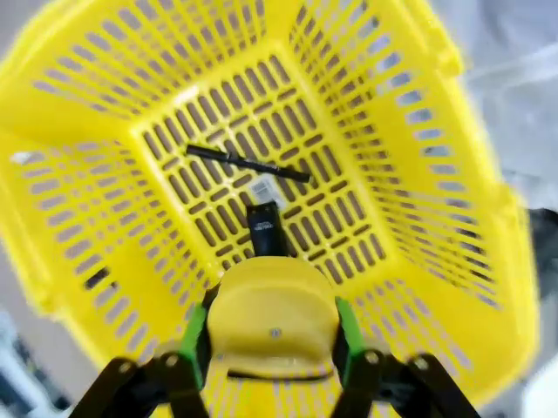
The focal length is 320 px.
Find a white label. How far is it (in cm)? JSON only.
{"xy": [265, 189], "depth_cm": 31.6}
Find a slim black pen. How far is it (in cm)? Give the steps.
Pixel: (246, 165)
Edge pixels: (187, 147), (309, 179)
Size in the image = sqrt((309 - 187)^2 + (179 - 147)^2) = 126 px
Real size ≈ 12.5 cm
Depth = focal length * real size / size in the image = 320 * 12.5 / 126 = 31.7 cm
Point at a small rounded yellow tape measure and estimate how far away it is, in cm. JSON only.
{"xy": [272, 316], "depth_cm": 11.8}
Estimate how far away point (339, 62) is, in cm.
21.4
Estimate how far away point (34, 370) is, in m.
0.511
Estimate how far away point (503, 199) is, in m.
0.137
